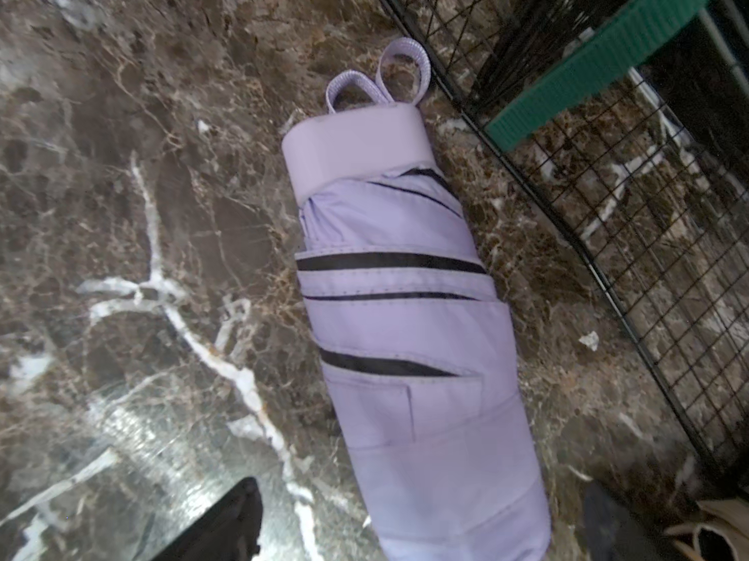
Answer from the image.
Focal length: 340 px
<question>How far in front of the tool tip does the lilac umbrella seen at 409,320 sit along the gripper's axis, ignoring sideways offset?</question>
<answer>32 millimetres.</answer>
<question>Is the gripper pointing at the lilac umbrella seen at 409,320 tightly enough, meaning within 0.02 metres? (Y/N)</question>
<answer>N.</answer>
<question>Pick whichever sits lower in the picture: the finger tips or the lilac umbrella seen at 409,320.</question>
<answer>The finger tips.</answer>
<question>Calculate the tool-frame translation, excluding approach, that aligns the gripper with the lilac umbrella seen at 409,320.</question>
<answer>4 millimetres left, 35 millimetres up.</answer>
